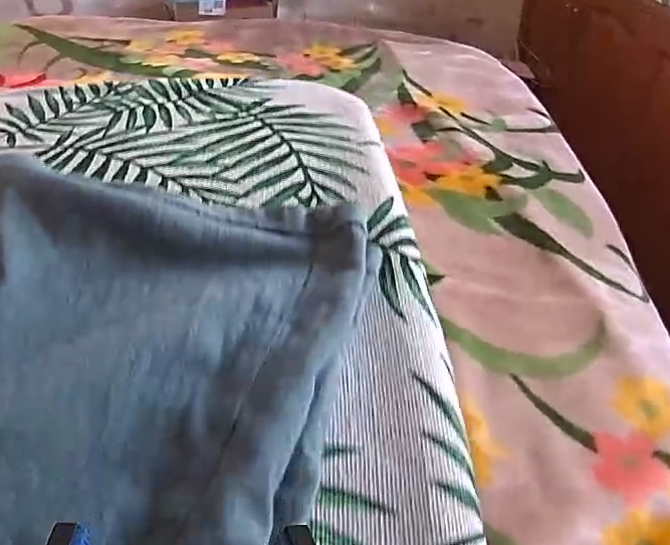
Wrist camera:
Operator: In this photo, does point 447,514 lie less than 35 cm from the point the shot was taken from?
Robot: Yes
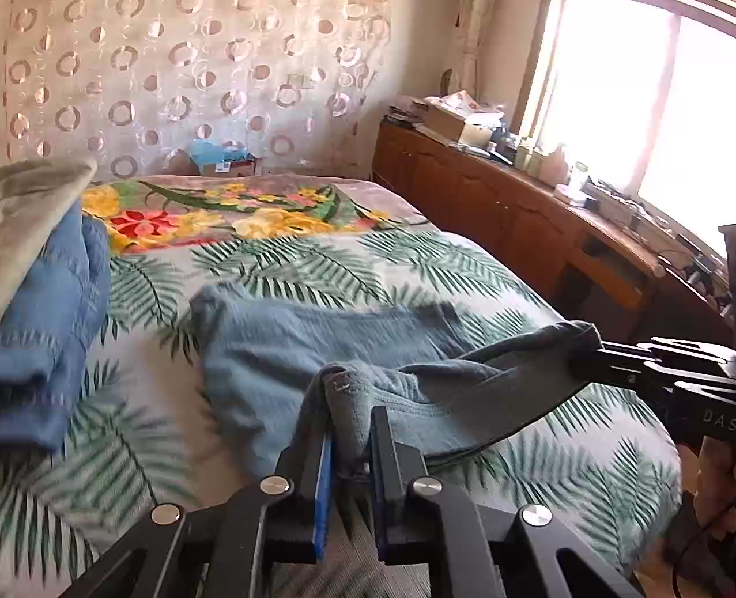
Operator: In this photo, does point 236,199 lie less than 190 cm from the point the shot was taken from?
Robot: Yes
